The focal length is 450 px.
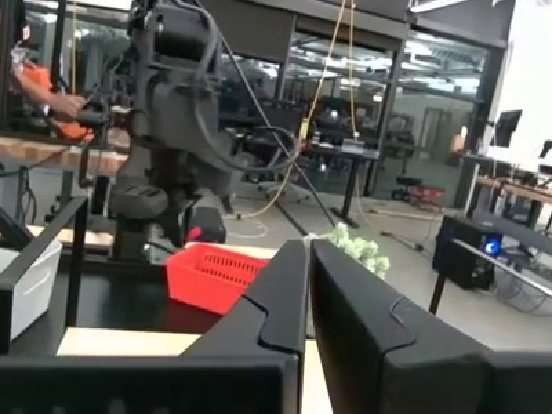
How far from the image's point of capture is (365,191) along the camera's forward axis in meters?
5.008

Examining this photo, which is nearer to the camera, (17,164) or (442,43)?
(17,164)

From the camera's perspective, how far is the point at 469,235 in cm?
354.5

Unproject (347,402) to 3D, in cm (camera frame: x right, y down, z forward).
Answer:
(1.2, 3.4, 8.0)

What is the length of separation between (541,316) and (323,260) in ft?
12.697

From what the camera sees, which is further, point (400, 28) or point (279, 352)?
point (400, 28)

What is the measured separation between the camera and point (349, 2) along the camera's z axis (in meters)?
4.596

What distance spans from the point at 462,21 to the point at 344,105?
154.7 centimetres

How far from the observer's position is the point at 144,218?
0.680m

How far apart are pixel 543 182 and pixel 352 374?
3925 millimetres

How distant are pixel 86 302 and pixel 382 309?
59.0 centimetres

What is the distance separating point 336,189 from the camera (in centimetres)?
497.3

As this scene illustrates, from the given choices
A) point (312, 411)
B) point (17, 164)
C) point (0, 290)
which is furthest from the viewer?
point (17, 164)

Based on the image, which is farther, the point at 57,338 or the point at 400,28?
the point at 400,28

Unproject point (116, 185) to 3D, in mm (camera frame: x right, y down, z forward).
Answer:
(-229, -31, 652)

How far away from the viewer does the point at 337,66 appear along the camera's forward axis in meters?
4.723

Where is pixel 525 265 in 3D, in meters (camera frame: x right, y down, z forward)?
(1.953, 0.459, 3.556)

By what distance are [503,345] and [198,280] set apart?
2.680 m

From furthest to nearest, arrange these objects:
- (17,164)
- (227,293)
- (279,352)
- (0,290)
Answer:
(17,164) > (227,293) > (0,290) > (279,352)

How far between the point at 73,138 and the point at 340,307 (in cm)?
186.1

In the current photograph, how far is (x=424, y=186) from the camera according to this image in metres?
5.038

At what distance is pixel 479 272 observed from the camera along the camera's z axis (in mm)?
3544

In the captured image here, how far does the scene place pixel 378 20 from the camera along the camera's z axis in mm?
4662
